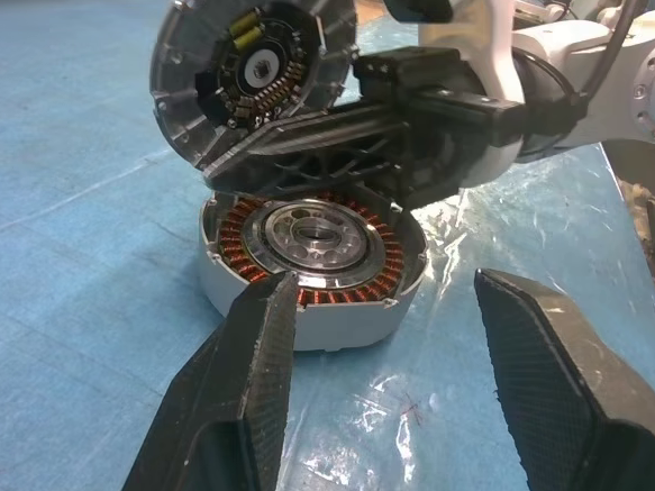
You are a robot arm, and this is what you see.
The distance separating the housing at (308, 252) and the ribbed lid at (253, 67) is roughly 7 cm.
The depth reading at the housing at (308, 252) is 17 cm.
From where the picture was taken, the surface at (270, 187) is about 15 cm away.
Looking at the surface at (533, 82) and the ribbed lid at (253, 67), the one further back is the surface at (533, 82).
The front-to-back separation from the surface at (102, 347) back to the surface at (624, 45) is 3 cm.
